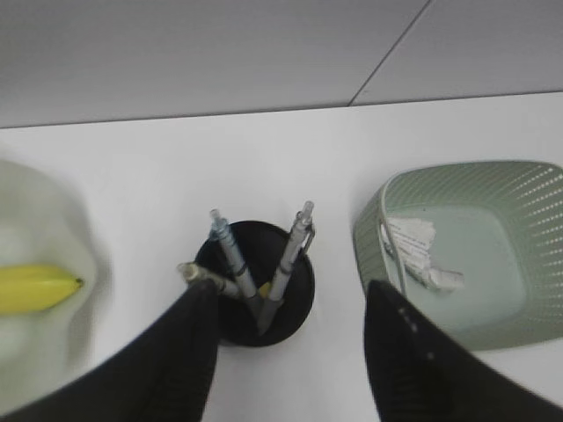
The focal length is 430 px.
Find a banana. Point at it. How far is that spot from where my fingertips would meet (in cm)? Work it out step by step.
Where the fingertips would meet: pixel (289, 308), depth ≈ 12.0 cm
Banana: pixel (30, 287), depth ≈ 29.7 cm
Forward = object depth − fingertip depth = 29.7 − 12.0 = 17.7 cm
Right of the fingertips ≈ -17.3 cm
Down from the fingertips ≈ 3.2 cm
Total distance = √(forward² + right² + down²) = √(17.7² + (-17.3)² + 3.2²) = 25.0 cm
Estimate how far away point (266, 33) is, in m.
0.32
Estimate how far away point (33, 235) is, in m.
0.33
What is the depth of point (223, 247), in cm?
28.8
